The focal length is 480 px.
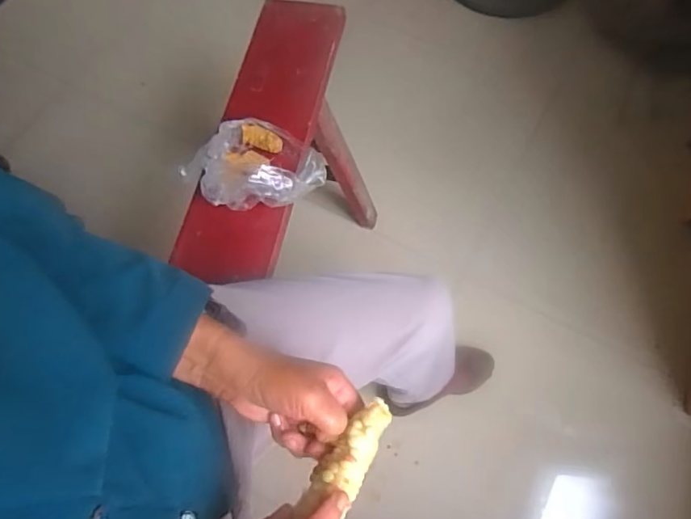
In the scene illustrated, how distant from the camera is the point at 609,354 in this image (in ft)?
3.281

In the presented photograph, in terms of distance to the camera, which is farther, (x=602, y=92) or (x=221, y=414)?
(x=602, y=92)

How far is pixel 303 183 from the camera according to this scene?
62.9cm

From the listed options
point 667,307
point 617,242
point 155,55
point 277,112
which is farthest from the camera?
point 155,55

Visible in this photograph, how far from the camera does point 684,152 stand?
116.1 cm

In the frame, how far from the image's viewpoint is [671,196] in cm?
113.3

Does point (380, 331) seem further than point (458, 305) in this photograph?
No

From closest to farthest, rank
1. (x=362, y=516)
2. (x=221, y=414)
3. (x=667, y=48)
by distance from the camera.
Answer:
(x=221, y=414), (x=362, y=516), (x=667, y=48)

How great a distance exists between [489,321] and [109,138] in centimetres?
116.9

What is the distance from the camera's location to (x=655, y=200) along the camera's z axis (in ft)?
3.788

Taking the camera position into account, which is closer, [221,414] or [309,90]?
[221,414]

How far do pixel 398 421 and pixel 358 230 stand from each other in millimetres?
434

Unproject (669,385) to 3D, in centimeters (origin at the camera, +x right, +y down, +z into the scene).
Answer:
(66.6, 25.8, 97.0)

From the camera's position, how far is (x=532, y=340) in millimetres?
1021

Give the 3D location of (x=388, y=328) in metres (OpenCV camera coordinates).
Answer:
(0.048, 0.077, 0.538)

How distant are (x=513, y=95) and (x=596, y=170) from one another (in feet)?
1.070

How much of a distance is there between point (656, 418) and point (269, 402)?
0.914 metres

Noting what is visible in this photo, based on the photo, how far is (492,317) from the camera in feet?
3.406

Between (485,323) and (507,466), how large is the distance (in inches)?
11.17

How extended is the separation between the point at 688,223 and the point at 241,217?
3.363ft

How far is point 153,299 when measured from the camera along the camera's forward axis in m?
0.392

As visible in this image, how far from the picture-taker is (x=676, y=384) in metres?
0.964

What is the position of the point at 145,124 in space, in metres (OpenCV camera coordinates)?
(-0.577, -0.391, 1.423)
